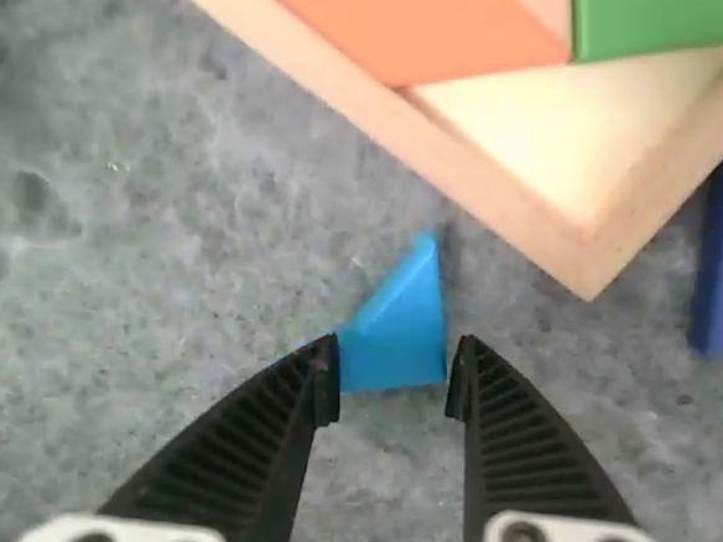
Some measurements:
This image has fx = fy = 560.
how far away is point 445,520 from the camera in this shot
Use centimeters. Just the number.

15.2

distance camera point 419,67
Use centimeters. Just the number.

11.1

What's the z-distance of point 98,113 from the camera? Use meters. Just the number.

0.119

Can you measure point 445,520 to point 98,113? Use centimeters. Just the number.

13.1

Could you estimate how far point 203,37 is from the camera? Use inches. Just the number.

4.5

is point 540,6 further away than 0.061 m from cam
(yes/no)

Yes.

